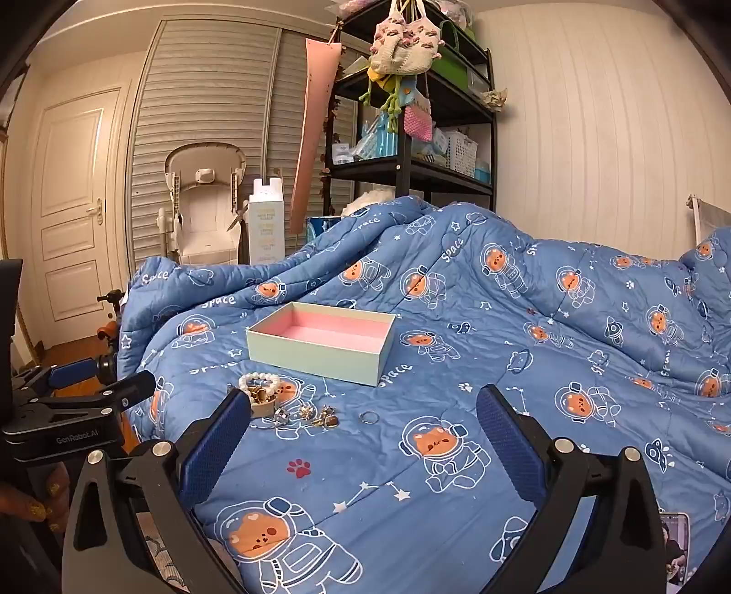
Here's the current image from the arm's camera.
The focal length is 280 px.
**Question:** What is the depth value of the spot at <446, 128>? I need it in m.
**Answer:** It's roughly 1.394 metres from the lens.

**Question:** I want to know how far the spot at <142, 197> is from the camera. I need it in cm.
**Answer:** It's about 108.9 centimetres away.

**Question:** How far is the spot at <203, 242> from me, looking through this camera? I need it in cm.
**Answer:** Somewhere near 128.2 centimetres.

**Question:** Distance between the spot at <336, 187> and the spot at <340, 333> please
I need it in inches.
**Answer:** Close to 68.6 inches.

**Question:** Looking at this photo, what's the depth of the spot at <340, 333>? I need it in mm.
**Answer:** About 502 millimetres.

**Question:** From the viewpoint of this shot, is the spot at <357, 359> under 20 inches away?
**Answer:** yes

